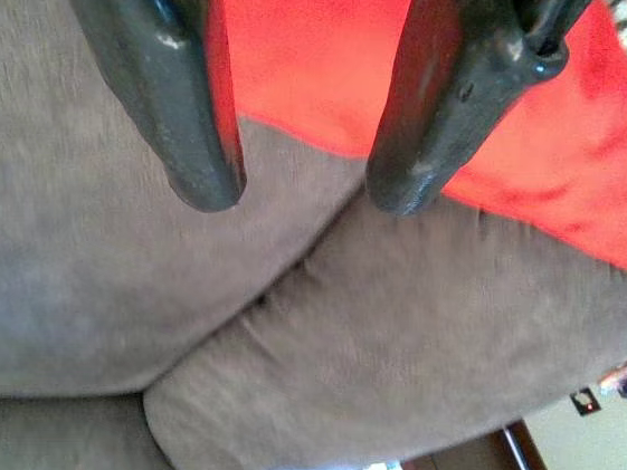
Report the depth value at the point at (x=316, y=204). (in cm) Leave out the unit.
34.3

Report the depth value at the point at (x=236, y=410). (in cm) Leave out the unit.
46.7

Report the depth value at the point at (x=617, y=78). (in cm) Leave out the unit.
21.2

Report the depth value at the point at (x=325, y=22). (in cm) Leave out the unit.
14.2

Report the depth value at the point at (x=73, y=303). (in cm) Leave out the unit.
35.3

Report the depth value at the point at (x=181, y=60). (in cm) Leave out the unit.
5.4

